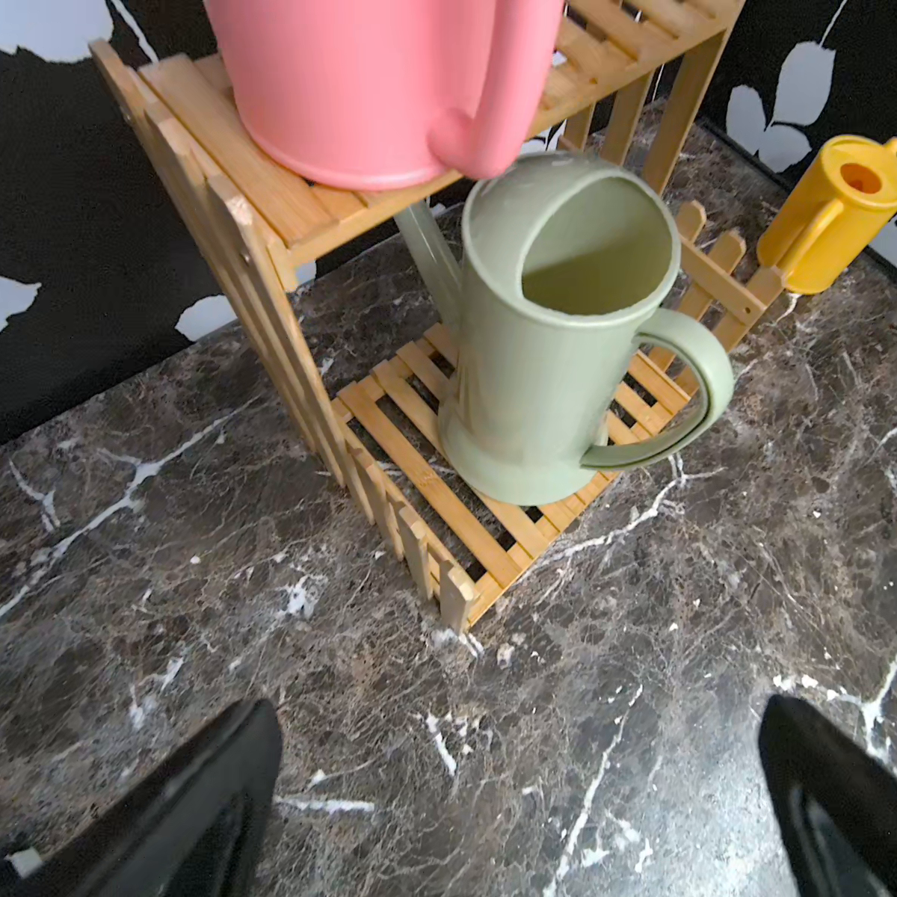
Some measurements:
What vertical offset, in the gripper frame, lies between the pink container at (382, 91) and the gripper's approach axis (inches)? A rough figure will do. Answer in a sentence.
It's 4 in up.
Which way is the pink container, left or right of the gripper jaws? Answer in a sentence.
I'm going with left.
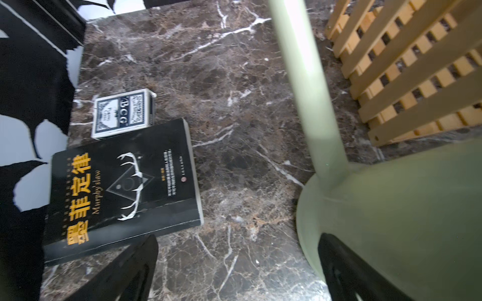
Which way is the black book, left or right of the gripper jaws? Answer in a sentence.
I'm going with left.
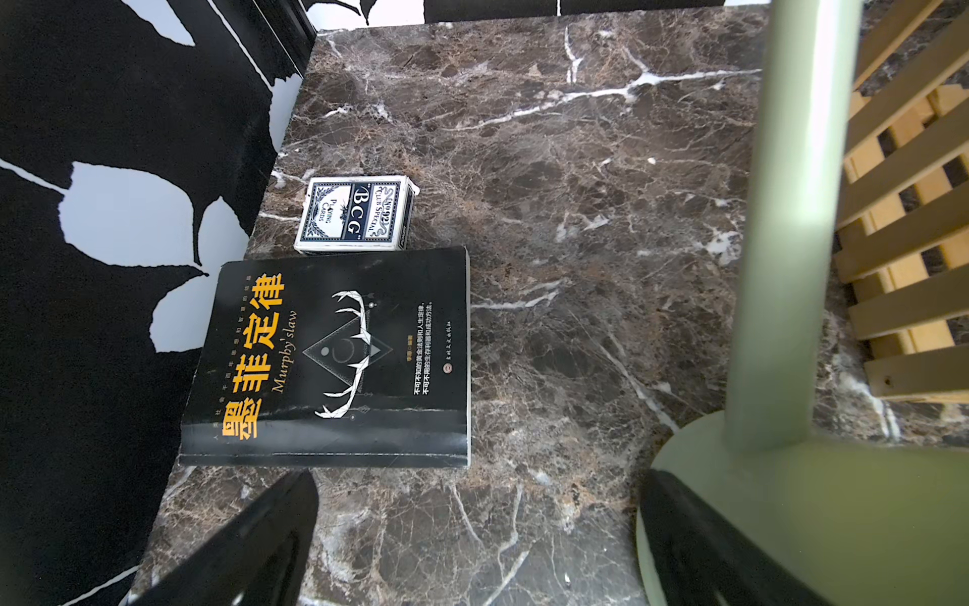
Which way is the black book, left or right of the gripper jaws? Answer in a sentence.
I'm going with left.
